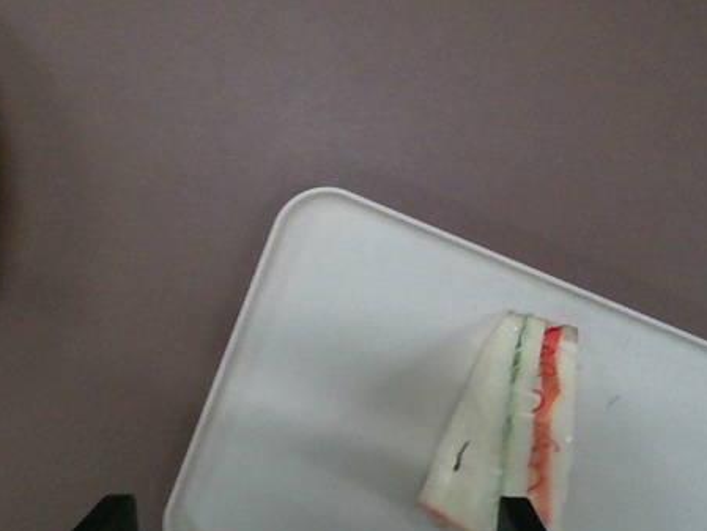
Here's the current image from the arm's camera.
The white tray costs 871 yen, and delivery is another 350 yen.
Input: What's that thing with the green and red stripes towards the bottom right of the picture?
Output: A sandwich, possibly a toy
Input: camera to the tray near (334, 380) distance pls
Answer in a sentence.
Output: From the lens, the tray near (334, 380) is about 38.4 centimeters away.
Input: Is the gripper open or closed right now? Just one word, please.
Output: Open
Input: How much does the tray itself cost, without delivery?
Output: The tray costs 871 yen.
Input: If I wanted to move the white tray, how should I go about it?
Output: Hold it by the rim on both sides and keep it level so nothing slides off.
